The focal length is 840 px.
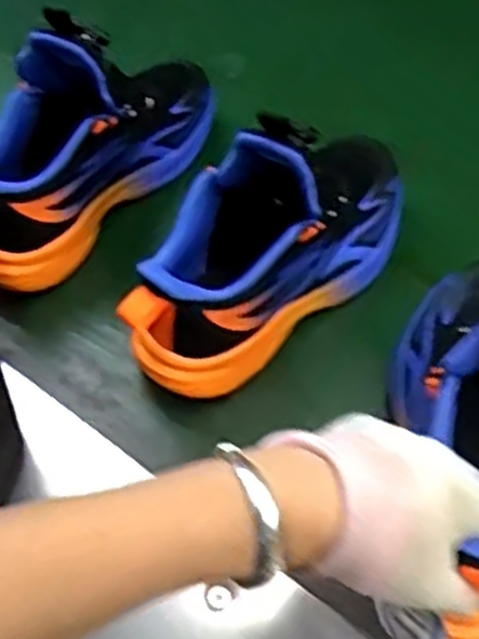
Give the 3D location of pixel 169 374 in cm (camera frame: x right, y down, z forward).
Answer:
(-4.5, 3.5, 53.3)

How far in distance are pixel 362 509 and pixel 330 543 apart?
18 mm

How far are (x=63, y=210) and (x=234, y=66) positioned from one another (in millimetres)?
263

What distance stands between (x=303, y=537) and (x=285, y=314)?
0.806 feet

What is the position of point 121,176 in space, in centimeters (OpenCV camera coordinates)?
(-8.7, -10.5, 62.1)

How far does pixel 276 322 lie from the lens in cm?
55.1

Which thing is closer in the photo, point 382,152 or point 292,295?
point 292,295

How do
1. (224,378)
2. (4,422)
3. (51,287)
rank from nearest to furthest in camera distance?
(4,422) < (224,378) < (51,287)

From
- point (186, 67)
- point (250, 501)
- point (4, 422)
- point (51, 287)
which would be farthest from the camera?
point (186, 67)

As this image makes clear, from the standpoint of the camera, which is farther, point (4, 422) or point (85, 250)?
point (85, 250)

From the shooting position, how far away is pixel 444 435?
1.399 feet

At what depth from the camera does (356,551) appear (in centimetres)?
33.5

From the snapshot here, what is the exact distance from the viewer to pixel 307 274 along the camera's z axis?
549 millimetres

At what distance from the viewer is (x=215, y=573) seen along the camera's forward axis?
1.038 feet

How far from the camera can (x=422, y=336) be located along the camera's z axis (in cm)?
54.0

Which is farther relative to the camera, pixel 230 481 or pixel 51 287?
pixel 51 287

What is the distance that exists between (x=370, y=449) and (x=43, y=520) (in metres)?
0.140

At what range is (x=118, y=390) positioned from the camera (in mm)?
556

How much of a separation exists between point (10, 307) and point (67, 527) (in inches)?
13.67

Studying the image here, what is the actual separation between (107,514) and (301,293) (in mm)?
280

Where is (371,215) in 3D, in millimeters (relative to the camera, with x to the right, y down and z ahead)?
(92, -73, 595)

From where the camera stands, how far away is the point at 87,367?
22.60 inches

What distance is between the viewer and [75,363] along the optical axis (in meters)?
0.580
